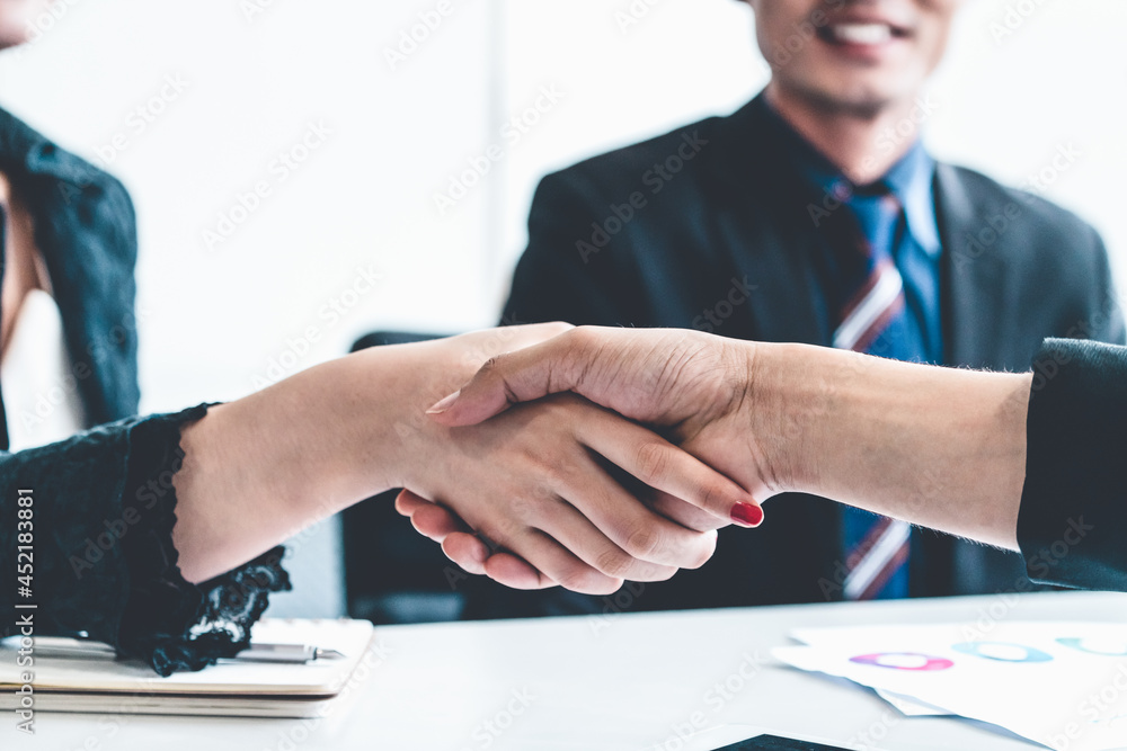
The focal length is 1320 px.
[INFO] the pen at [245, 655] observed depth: 58cm.
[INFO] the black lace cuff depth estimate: 59cm.
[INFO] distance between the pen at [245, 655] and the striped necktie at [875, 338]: 62cm.
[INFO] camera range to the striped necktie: 104cm.
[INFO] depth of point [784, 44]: 114cm.
